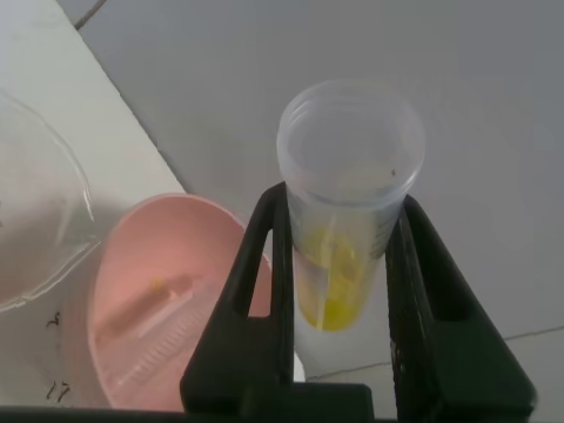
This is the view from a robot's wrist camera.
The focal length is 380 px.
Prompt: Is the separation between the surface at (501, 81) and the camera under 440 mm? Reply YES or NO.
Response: YES

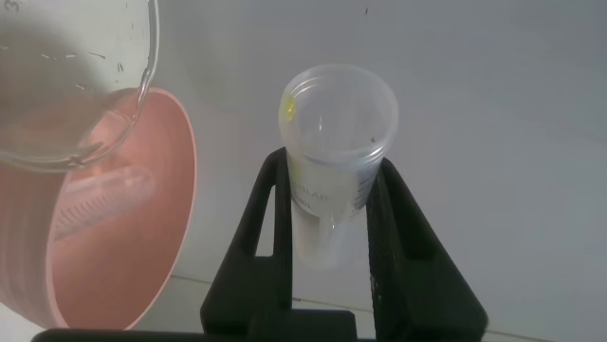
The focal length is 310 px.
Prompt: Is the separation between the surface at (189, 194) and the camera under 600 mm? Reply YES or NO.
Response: YES

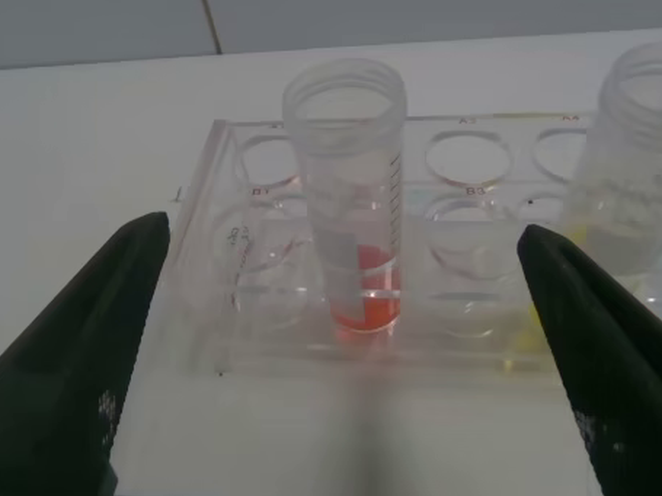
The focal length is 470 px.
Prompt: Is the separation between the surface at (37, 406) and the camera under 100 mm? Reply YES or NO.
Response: YES

